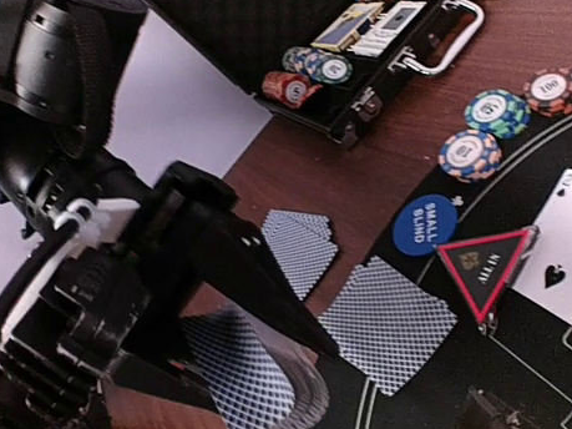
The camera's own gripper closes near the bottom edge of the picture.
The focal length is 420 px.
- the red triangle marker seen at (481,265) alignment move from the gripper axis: 113 millimeters to the right and 37 millimeters down
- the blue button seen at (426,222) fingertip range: 213 millimeters
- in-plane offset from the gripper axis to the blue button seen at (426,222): 97 millimeters to the right and 39 millimeters down
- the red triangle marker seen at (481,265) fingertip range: 174 millimeters
